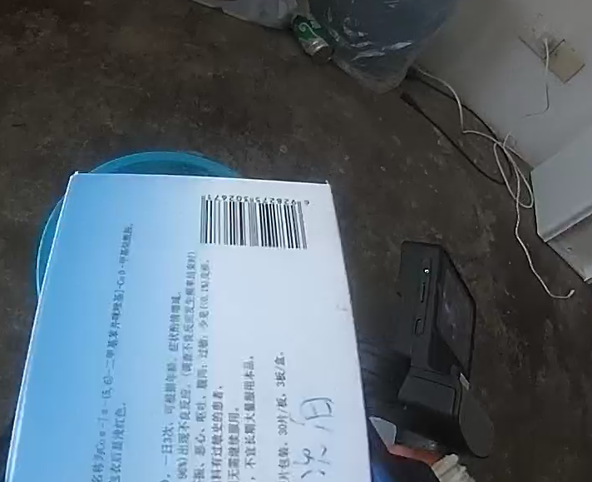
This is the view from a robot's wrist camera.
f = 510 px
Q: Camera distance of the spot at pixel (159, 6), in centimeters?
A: Roughly 90.3 centimeters from the viewpoint.
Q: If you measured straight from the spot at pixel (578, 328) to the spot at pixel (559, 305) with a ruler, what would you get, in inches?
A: That's roughly 4.0 inches.
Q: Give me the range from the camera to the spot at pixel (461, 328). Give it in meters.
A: Estimated at 0.328 meters.
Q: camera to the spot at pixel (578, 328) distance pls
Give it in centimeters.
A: I'd estimate 117.0 centimeters.
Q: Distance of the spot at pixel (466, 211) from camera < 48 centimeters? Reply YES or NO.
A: NO
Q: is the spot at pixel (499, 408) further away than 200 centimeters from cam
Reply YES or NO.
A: NO
